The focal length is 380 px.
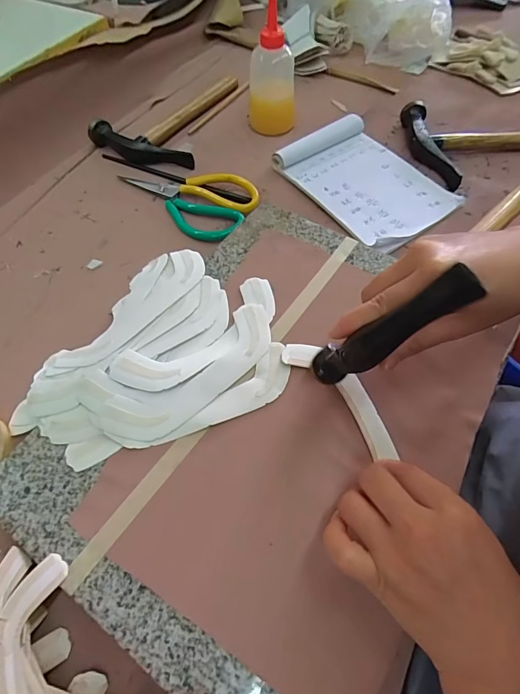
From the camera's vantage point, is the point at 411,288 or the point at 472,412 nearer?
the point at 411,288

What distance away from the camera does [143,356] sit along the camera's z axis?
0.324 metres

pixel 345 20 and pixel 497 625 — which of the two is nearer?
pixel 497 625

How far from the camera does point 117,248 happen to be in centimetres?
45.0

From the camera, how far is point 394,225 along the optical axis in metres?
0.453

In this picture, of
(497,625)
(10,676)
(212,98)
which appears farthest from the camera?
(212,98)

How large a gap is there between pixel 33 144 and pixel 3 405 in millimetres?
346

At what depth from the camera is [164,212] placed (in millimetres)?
475

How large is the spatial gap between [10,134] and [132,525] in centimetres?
48.5

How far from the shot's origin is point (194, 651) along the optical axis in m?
0.242

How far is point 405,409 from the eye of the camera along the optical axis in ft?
1.036

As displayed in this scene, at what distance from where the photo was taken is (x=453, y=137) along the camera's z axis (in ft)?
1.675

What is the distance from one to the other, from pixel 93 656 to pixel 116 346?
22.1cm

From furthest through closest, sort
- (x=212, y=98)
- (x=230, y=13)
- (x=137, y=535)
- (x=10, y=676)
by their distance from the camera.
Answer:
(x=230, y=13) > (x=212, y=98) > (x=137, y=535) > (x=10, y=676)

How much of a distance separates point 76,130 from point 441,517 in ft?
2.010

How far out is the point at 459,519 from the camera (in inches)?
8.36

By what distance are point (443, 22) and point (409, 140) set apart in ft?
0.814

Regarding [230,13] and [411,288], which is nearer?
[411,288]

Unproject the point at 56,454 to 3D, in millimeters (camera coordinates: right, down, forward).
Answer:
(-162, 85, 306)

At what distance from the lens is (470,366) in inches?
13.31

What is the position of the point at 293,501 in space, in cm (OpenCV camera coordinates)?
(2.5, 11.4, 28.5)

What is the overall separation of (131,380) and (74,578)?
0.142 m

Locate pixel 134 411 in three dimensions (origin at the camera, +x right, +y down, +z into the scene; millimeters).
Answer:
(-99, 51, 306)
